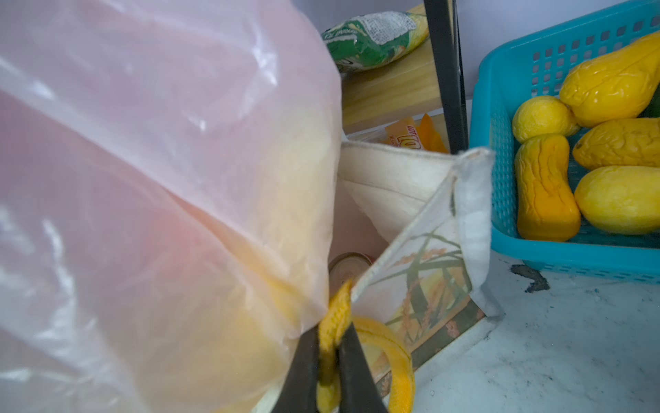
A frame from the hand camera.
Compared with the surface at x=598, y=192, is the surface at x=533, y=254 farther from the camera?
(a) Yes (b) No

(b)

Compared with the surface at x=428, y=106, is the surface at x=584, y=145 farther from the camera?
(a) Yes (b) No

(a)

Compared with the surface at x=436, y=83, is the surface at x=571, y=116 farther from the camera?
(a) No (b) Yes

(b)

What's the distance between the surface at x=571, y=116 and the surface at x=428, y=106?
(a) 0.110 meters (b) 0.196 meters (c) 0.062 meters

(b)

the depth at the surface at x=492, y=146?
(a) 0.108 meters (b) 0.023 meters (c) 0.237 meters (d) 0.050 meters

(c)

